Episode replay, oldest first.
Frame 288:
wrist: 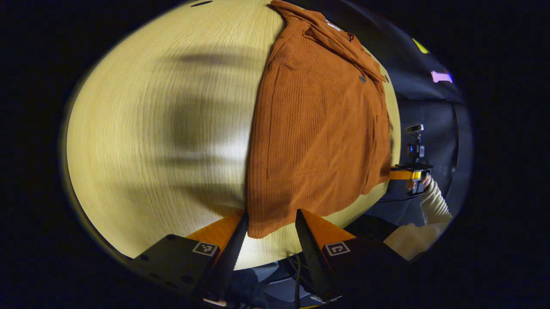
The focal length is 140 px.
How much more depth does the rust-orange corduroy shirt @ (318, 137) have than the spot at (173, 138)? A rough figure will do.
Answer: Approximately 6cm
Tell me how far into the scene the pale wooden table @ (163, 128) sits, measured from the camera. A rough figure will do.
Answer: Approximately 9cm
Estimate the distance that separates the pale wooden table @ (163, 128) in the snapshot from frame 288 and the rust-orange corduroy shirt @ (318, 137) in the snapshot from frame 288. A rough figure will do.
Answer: Approximately 17cm
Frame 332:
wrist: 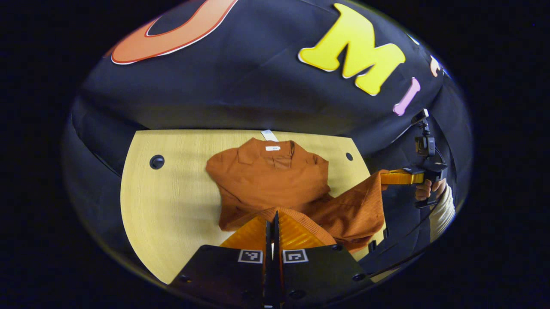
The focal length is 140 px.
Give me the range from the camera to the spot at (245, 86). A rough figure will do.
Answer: Approximately 30cm
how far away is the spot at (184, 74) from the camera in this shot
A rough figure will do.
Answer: Approximately 21cm
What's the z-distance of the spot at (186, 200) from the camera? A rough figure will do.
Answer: Approximately 36cm
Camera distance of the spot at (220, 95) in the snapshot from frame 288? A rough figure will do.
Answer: Approximately 11cm
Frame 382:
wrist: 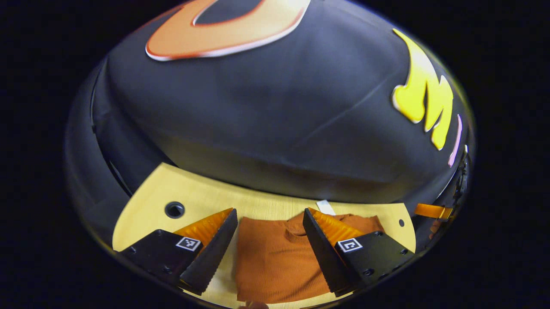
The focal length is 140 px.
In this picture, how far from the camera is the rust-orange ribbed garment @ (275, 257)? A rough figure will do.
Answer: Approximately 25cm
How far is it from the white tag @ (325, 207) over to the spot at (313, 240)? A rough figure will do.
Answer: Approximately 32cm
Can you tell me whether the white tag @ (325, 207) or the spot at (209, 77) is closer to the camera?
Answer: The spot at (209, 77)
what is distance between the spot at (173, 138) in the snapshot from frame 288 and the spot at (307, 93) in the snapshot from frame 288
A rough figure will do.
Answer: Approximately 16cm
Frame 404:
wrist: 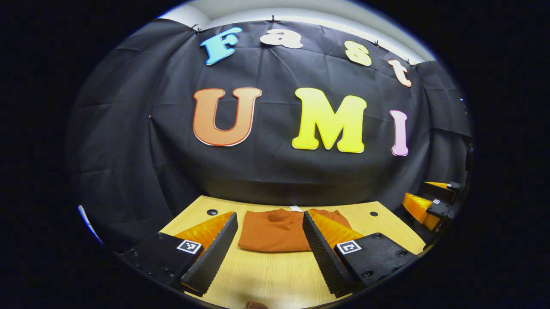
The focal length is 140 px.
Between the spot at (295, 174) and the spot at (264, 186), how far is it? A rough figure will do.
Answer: Approximately 16cm
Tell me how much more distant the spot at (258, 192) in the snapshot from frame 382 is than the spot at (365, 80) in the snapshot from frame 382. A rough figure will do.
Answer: Approximately 28cm
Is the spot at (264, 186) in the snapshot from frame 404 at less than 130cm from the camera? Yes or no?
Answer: Yes
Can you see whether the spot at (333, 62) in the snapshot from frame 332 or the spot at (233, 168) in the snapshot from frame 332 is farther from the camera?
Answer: The spot at (233, 168) in the snapshot from frame 332
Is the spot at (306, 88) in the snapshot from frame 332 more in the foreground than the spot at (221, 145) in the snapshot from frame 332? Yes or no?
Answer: Yes
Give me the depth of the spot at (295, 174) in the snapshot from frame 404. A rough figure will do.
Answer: Approximately 61cm
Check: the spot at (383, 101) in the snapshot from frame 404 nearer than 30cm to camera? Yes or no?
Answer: No
